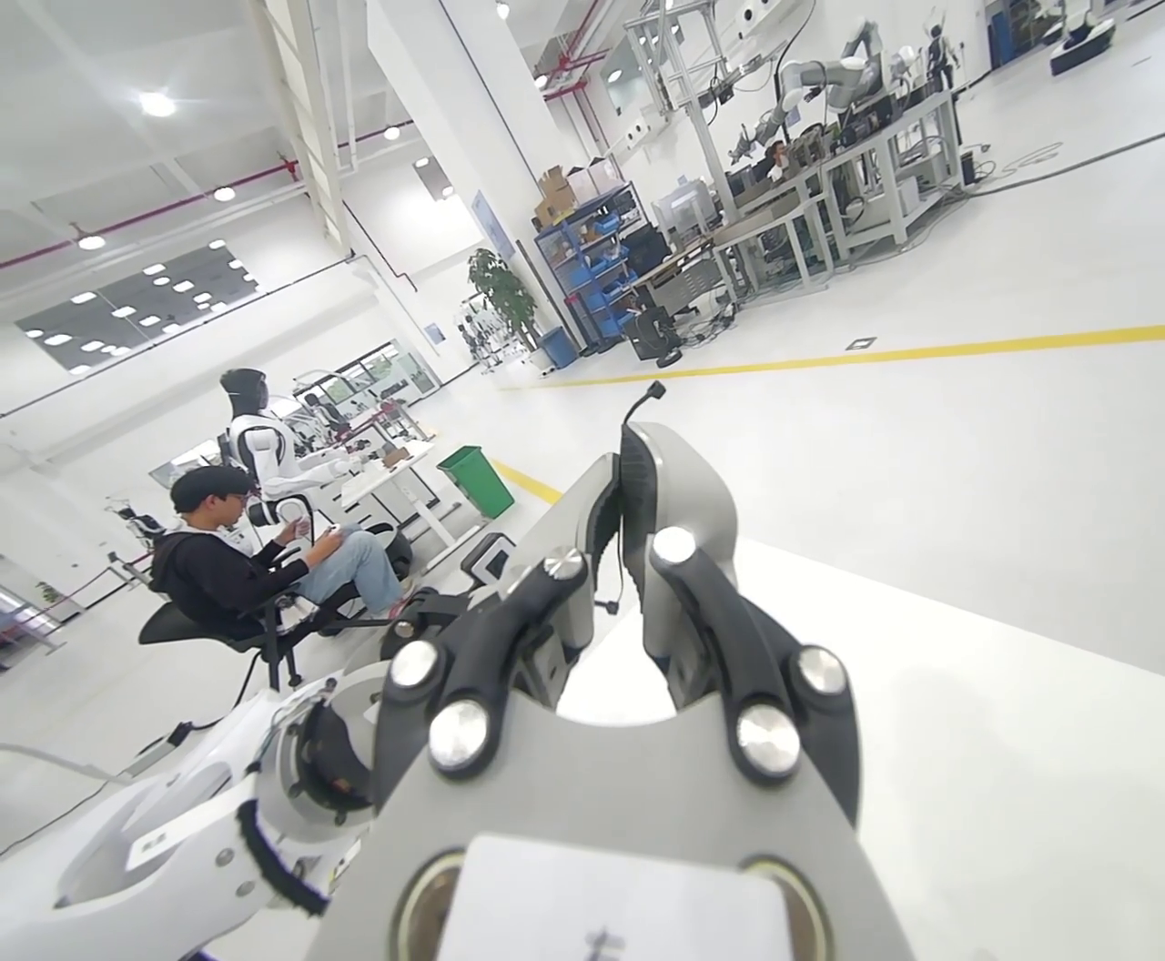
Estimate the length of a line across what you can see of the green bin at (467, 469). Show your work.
Real size ~ 49.1 cm
Edge pixels: (455, 452), (506, 509)
Size in pixels = sqrt((506 - 455)**2 + (509 - 452)**2) = 76 px
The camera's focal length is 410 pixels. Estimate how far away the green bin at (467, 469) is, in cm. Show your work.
Depth = focal length * real size / size in pixels = 410 * 49.1 / 76 = 264.9 cm
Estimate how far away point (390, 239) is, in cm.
648.9
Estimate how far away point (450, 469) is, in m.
2.469
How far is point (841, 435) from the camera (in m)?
1.662
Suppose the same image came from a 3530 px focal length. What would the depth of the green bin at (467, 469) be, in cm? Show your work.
Depth = focal length * real size / size in pixels = 3530 * 49.1 / 76 = 2280.6 cm
